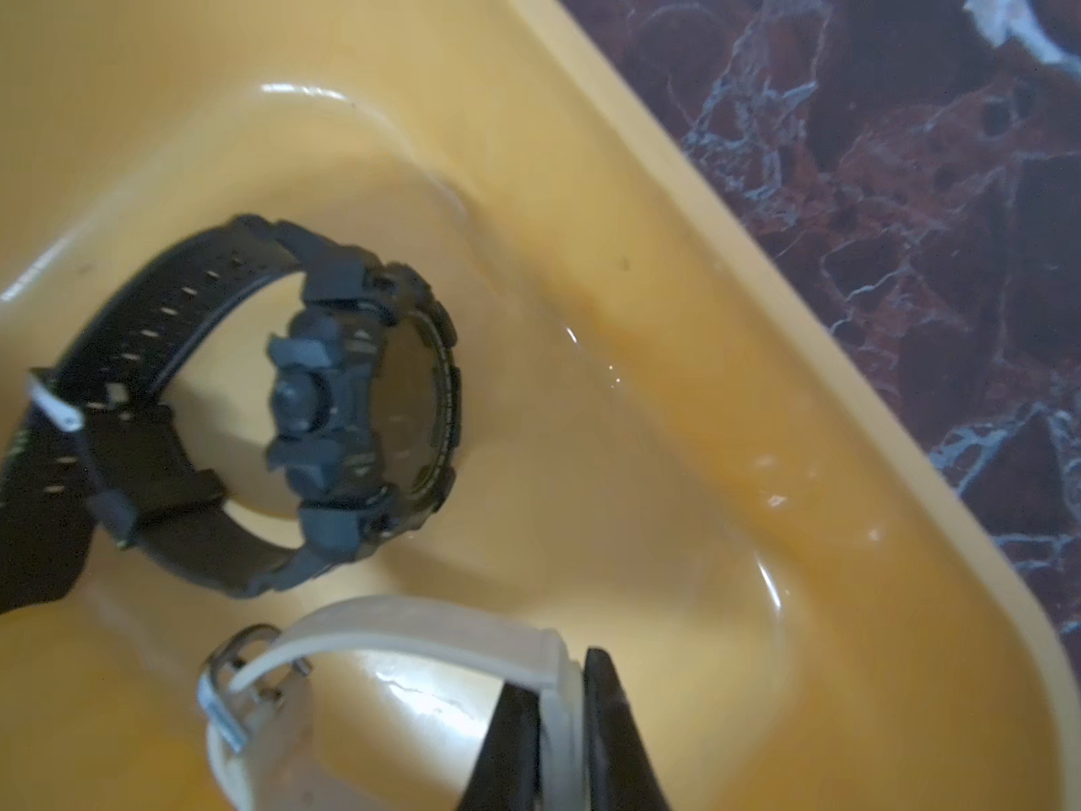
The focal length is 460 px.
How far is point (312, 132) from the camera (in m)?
0.12
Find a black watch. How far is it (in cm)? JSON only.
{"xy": [367, 376], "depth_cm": 7.9}
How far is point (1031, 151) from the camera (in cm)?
14.9
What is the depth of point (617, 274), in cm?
9.7
